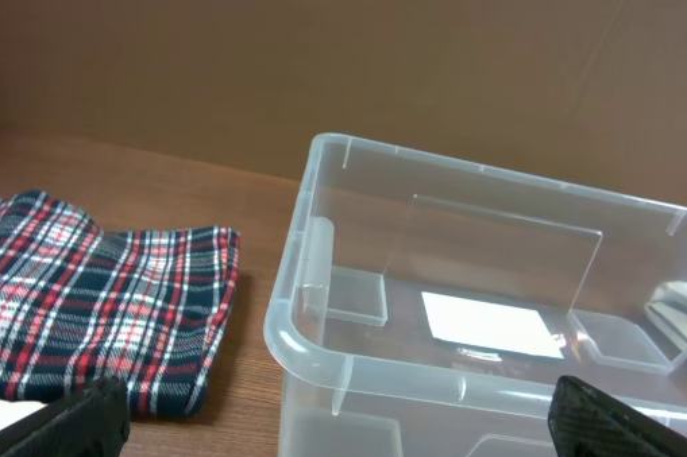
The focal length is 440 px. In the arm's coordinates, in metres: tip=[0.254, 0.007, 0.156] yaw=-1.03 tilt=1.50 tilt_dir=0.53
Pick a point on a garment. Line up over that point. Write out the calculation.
Garment: pixel (58, 303)
Spot straight below the gripper: below the picture
Gap right in the picture ≈ -0.155 m
Gap up in the picture ≈ 0.151 m
Picture right, in the arm's axes = (cos(yaw), sin(yaw)) = (cos(-1.03), sin(-1.03)) = (0.515, -0.857)
Picture up, in the arm's axes = (-sin(yaw), cos(yaw)) = (0.857, 0.515)
Move = gap right × picture right + gap up × picture up = -0.155 × (0.515, -0.857) + 0.151 × (0.857, 0.515) = (0.050, 0.211) m
Target = tip + move = (0.254, 0.007) + (0.050, 0.211) = (0.304, 0.218) m
Length of the move = √(0.050² + 0.211²) = 0.217 m
Lined up before the move (within 0.02 m)? 0.217 ≥ 0.02, so no
